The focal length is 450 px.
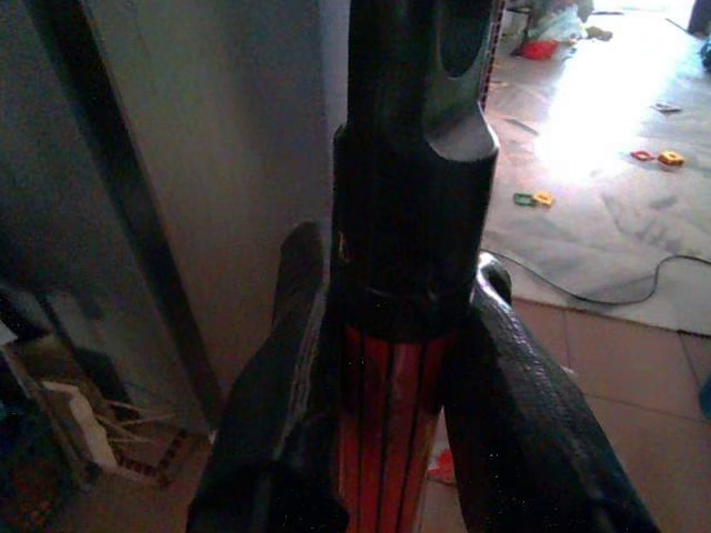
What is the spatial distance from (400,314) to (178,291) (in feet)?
1.837

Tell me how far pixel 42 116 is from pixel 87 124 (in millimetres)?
44

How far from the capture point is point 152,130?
47.7cm

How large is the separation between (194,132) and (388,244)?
543 millimetres

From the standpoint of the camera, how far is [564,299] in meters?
1.236

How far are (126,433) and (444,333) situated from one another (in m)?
0.871

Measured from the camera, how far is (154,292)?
567 mm

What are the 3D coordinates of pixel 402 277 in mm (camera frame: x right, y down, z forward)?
(6, 2, 66)

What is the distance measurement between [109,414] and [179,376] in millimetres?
196

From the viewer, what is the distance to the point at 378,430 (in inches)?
3.30

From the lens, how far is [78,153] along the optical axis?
451 millimetres

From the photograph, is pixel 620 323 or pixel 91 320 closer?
pixel 91 320

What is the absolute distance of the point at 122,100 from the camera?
1.411 ft

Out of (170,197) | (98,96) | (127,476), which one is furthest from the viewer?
(127,476)

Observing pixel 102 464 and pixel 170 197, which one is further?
pixel 102 464

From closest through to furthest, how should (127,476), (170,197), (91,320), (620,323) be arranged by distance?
(170,197) → (91,320) → (127,476) → (620,323)

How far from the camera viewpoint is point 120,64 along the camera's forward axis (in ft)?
1.381

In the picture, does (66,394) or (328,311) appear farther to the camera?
(66,394)

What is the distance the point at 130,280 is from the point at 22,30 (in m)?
0.283

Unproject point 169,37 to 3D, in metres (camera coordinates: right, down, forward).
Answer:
(-0.198, -0.237, 0.477)

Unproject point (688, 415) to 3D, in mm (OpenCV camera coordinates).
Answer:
(695, 323, 958)

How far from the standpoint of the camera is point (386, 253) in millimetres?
64

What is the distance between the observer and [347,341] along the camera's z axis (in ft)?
0.248
